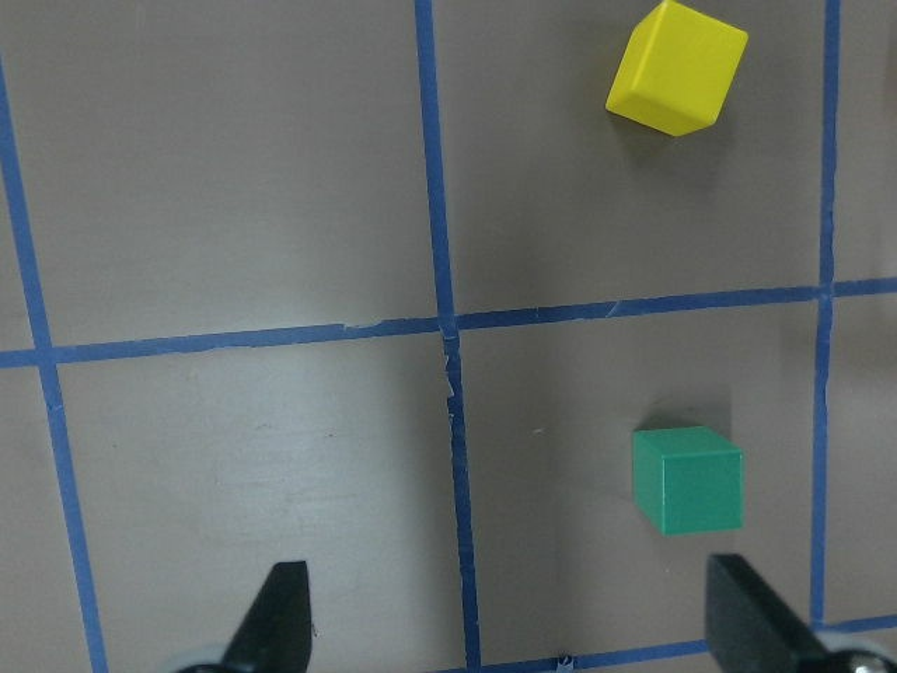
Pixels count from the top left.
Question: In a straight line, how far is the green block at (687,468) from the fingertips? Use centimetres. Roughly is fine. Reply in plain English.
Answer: About 24 cm straight-line.

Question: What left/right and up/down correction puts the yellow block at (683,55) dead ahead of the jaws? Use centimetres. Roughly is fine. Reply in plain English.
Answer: 11 cm right and 18 cm up should do it.

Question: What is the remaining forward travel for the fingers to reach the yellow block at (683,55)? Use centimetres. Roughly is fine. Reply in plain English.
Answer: Something like 20 cm.

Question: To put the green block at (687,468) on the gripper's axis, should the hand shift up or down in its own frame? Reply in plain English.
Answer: In gripper coordinates, the vertical direction toward the green block at (687,468) is down.

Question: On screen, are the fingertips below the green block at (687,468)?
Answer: Yes.

